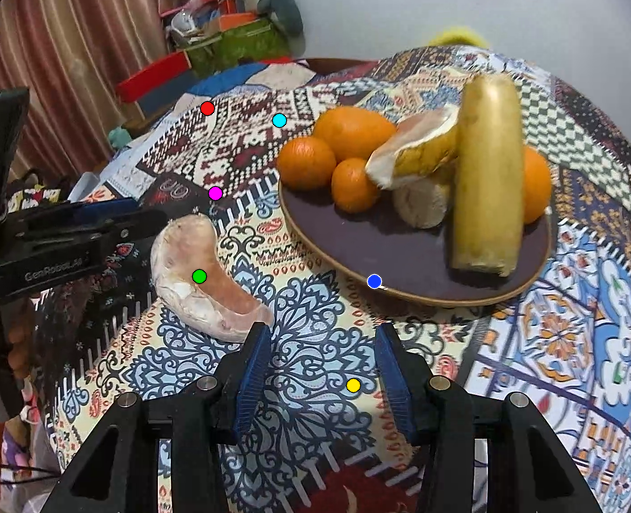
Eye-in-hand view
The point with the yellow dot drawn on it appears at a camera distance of twelve centimetres.
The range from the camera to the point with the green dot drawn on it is fourteen centimetres.
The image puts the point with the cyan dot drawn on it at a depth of twenty-four centimetres.
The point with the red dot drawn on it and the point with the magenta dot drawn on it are twenty centimetres apart.
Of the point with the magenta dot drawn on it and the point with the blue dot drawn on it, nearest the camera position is the point with the blue dot drawn on it.
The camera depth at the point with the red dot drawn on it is thirty-two centimetres.
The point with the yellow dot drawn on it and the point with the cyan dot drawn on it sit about twenty-three centimetres from each other.
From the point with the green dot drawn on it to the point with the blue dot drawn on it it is nine centimetres.
